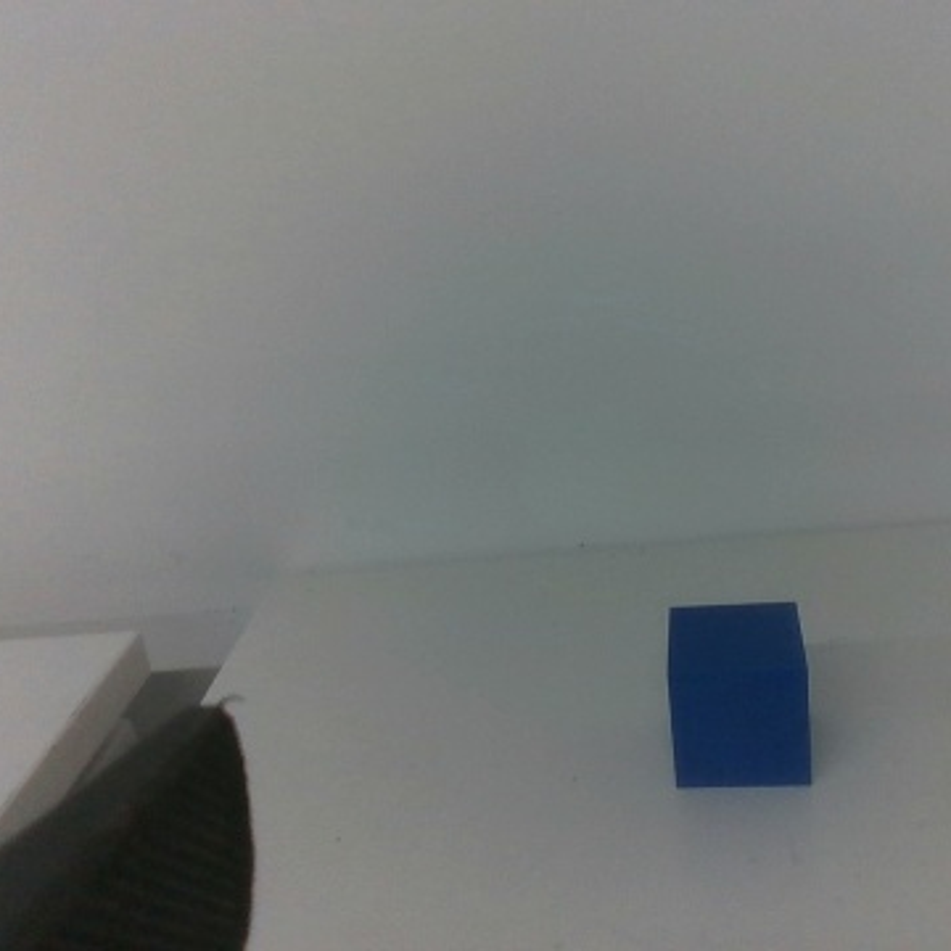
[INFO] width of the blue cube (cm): 4.9
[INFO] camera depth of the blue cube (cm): 44.5
